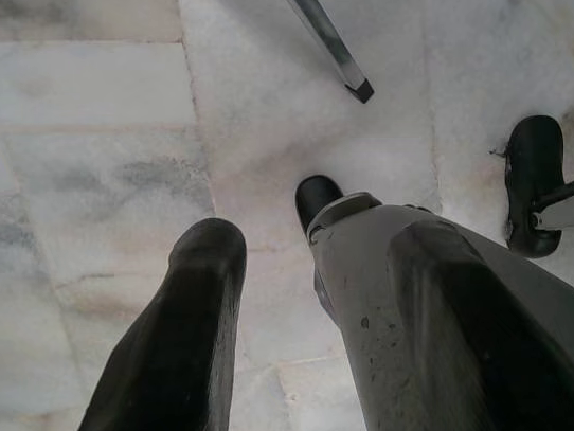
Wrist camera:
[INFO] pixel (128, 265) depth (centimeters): 62
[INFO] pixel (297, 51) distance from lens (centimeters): 55
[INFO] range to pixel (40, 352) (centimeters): 64
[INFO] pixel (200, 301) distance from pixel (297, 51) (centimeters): 54
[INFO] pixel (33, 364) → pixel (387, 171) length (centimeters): 61
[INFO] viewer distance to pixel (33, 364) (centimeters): 65
